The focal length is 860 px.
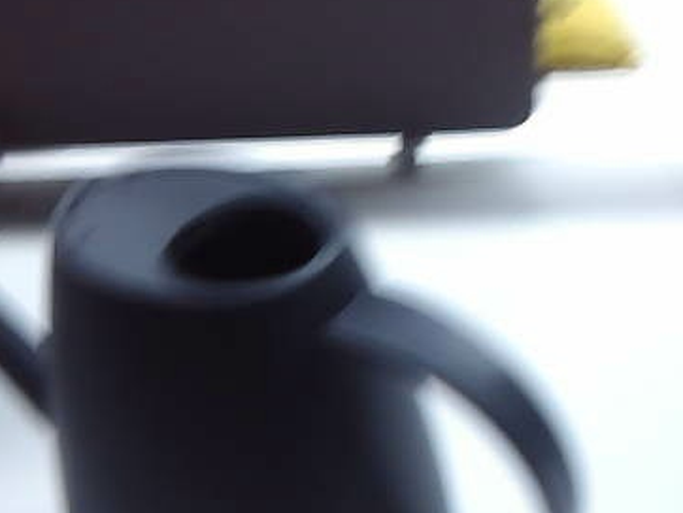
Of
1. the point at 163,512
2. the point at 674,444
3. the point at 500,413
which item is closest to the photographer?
the point at 500,413

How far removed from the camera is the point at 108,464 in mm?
239

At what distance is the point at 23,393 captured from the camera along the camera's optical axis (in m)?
0.325

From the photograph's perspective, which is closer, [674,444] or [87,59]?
[674,444]

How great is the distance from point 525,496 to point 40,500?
0.217m

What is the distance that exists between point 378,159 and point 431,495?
0.455 m

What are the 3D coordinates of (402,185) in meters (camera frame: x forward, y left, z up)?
(0.648, -0.046, 0.053)

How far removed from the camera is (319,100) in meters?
0.653

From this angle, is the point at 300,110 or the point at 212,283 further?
the point at 300,110

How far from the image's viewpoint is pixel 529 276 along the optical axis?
0.519 metres

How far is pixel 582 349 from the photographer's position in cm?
44.9

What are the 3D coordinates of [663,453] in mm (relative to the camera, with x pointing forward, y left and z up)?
(376, -144, -88)

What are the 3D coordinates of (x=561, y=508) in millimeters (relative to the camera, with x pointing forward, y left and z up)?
(218, -57, -65)

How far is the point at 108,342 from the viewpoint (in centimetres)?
22.5

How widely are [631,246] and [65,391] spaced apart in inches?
15.60

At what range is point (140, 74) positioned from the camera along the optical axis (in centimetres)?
65.3

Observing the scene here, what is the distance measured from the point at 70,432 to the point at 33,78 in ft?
1.572

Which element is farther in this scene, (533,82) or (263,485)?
(533,82)

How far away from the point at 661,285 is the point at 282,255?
1.015 ft

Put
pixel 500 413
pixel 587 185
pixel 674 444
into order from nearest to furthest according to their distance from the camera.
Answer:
pixel 500 413 < pixel 674 444 < pixel 587 185

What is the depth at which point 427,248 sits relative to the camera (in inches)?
22.14

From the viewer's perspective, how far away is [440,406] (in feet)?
1.375

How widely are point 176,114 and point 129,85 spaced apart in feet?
0.128
